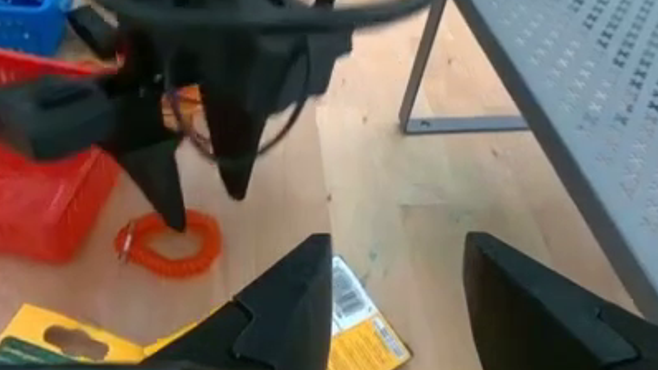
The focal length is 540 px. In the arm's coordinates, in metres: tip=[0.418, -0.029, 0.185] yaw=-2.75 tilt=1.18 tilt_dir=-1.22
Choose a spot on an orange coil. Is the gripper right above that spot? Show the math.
Orange coil: at (174, 268)
Spot straight below the gripper: below the image
Gap right in the image: about -0.087 m
Gap up in the image: about 0.109 m
Image right, in the arm's axes = (cos(yaw), sin(yaw)) = (cos(-2.75), sin(-2.75)) = (-0.924, -0.382)
Image up, in the arm's axes = (-sin(yaw), cos(yaw)) = (0.382, -0.924)
Move = gap right * image right + gap up * image up = -0.087 * (-0.924, -0.382) + 0.109 * (0.382, -0.924) = (0.122, -0.067) m
Goal = tip + move = (0.418, -0.029) + (0.122, -0.067) = (0.540, -0.096) m
Length of the move = sqrt(0.122^2 + (-0.067)^2) = 0.139 m
Lined up (within 0.02 m)? 0.139 >= 0.02, so no
